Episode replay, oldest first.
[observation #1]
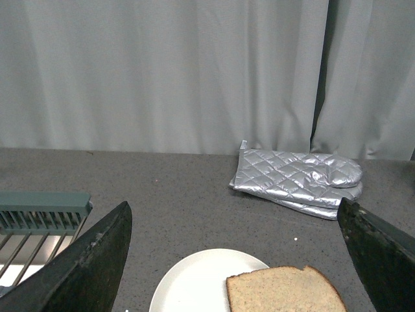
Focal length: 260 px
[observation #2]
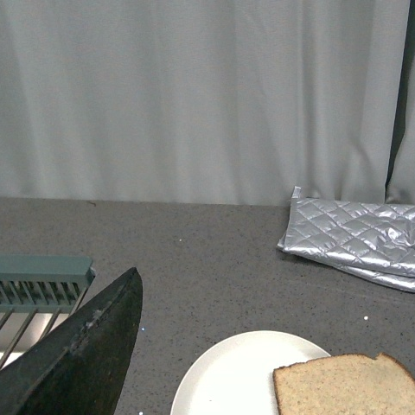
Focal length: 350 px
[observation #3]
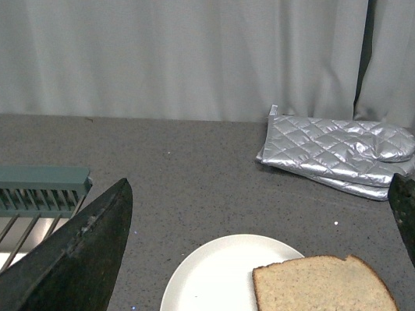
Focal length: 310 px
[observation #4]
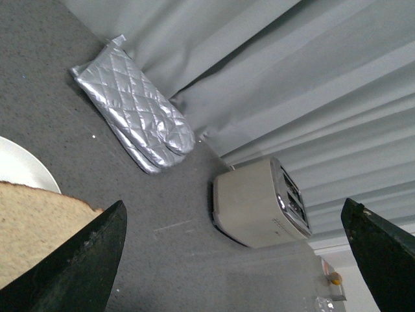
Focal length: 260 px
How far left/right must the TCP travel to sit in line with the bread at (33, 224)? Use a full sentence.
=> To line the gripper up with the bread at (33, 224), it needs to move 18.7 cm to the left.
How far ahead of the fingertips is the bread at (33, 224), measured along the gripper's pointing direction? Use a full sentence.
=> Looking down the gripper's axis, the fingertips are behind the bread at (33, 224) by 11.4 cm.
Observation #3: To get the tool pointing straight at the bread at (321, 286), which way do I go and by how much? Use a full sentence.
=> Depth aside, aligning with the bread at (321, 286) needs a move of 8.9 cm to the right and 24.0 cm down.
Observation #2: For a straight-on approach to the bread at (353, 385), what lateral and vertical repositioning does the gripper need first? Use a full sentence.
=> You point straight at the bread at (353, 385) after moving 9.0 cm to the right and 23.9 cm down.
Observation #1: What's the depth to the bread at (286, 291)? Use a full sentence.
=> The estimated depth of the bread at (286, 291) from the camera is 32.5 cm.
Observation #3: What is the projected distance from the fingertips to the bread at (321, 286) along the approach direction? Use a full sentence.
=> The approach depth from the fingertips to the bread at (321, 286) is about 12.0 cm.
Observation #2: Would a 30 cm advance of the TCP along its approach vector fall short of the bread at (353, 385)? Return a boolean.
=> false
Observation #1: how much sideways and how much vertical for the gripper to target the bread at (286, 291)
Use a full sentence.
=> To face the bread at (286, 291) head-on, the hand should translate 9.0 cm to the right and 23.9 cm down.
